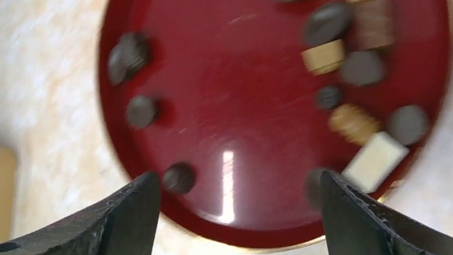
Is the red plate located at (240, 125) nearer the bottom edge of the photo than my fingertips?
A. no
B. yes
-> A. no
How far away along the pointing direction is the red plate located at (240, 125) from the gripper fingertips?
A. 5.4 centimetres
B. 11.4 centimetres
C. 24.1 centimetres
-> B. 11.4 centimetres
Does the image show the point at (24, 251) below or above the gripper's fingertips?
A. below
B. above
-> A. below
